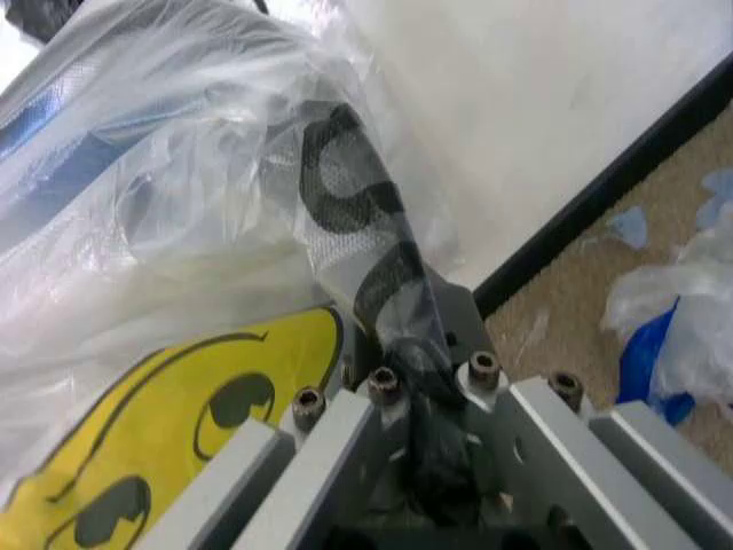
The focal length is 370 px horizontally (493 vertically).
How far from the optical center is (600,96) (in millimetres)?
441

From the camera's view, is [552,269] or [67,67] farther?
[552,269]

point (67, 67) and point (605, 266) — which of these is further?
point (605, 266)

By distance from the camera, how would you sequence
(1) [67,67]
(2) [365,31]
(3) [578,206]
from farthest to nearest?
(3) [578,206]
(2) [365,31]
(1) [67,67]

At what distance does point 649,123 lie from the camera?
0.475 m

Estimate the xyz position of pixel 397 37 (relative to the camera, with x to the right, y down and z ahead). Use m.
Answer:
(0.031, -0.176, 0.361)

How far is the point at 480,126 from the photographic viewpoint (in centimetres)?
42.5

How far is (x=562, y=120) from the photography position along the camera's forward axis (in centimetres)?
44.6

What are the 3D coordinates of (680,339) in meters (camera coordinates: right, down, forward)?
(0.285, 0.041, 0.336)

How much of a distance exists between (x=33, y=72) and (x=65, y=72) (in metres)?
0.013

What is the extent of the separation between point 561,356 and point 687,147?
263mm

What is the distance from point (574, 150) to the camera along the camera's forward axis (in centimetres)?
46.9

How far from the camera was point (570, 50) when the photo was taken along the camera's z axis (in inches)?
15.97

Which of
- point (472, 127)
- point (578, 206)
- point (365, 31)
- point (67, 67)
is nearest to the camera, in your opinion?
point (67, 67)

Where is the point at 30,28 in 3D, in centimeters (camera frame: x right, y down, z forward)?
(-25.0, -13.9, 27.3)

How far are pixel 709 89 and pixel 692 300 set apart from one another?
0.266 meters

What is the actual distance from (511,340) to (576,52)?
0.285m

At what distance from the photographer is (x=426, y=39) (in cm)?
36.8

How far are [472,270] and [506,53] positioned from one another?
0.720 ft

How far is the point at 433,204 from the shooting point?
1.211 ft

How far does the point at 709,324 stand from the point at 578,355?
6.30 inches

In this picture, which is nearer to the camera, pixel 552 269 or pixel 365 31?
pixel 365 31

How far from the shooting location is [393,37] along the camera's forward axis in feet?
1.181
